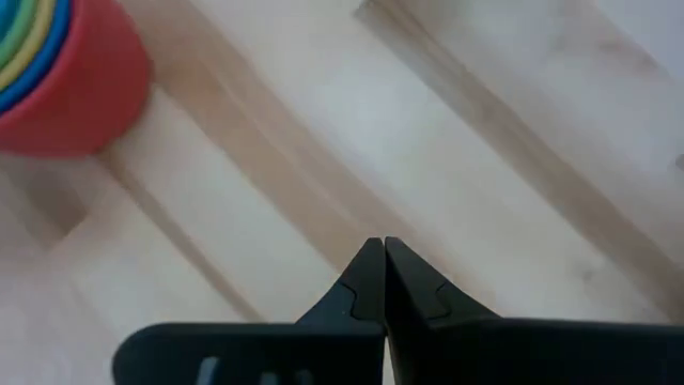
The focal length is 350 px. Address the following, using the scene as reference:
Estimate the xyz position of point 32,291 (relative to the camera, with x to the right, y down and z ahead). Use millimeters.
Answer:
(-140, 43, 151)

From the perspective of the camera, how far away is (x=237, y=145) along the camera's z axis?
0.16 metres

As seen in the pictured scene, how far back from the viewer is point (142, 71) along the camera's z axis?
0.485ft

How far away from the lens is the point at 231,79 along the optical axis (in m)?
0.16

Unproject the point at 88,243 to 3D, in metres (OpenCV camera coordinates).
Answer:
(-0.117, 0.022, 0.153)

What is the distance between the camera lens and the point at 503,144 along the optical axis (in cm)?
15.7

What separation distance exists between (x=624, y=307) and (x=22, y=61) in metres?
0.24

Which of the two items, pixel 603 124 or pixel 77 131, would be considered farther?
pixel 603 124

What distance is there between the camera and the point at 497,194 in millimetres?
155

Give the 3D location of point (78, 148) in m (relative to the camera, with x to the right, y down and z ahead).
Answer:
(-0.110, -0.019, 0.139)

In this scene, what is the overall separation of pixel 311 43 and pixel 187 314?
0.14 meters

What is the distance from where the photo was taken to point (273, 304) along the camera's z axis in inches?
5.91

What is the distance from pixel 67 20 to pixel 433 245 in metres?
0.15

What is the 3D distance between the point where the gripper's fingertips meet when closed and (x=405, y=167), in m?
0.06

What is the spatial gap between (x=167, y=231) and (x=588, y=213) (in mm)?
190

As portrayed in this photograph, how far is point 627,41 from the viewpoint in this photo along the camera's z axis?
162mm

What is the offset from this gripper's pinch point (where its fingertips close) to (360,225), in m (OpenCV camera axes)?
(-0.005, -0.005, 0.045)

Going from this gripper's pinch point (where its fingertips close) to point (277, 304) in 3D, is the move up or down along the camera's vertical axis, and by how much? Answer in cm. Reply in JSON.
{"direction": "down", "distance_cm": 3.0}

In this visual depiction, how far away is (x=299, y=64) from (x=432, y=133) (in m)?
0.07

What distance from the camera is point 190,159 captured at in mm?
157

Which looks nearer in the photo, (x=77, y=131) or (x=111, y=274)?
(x=77, y=131)

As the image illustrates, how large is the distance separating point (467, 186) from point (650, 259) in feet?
0.29

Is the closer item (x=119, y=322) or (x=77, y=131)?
(x=77, y=131)

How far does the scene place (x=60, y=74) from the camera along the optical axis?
0.347ft

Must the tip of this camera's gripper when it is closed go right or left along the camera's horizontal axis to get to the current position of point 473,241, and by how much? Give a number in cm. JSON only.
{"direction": "right", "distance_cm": 4.6}
